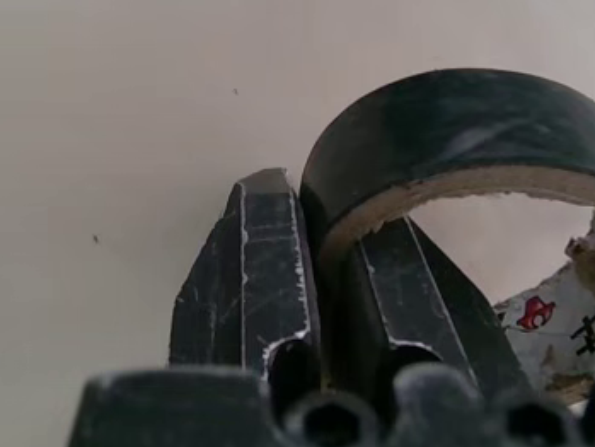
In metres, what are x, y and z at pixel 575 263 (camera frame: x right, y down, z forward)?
(0.042, 0.006, 0.106)

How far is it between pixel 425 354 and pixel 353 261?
15mm

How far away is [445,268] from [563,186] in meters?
0.015

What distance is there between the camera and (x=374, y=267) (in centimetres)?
7.3

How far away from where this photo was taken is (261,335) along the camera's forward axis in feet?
0.215

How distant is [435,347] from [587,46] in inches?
3.33

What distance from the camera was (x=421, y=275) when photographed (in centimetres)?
7.3

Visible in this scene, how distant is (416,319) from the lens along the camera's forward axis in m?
0.068

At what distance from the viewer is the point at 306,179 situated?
0.301ft

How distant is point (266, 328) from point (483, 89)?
3.9 centimetres

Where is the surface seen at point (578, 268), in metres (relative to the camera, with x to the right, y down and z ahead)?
(0.043, 0.007, 0.105)

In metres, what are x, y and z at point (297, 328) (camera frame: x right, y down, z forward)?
(0.000, 0.010, 0.067)

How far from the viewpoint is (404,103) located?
0.272 ft

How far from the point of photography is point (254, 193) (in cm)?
8.4

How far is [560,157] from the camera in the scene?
0.073 metres

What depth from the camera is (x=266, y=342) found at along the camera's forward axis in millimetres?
65

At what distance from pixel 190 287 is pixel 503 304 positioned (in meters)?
0.060
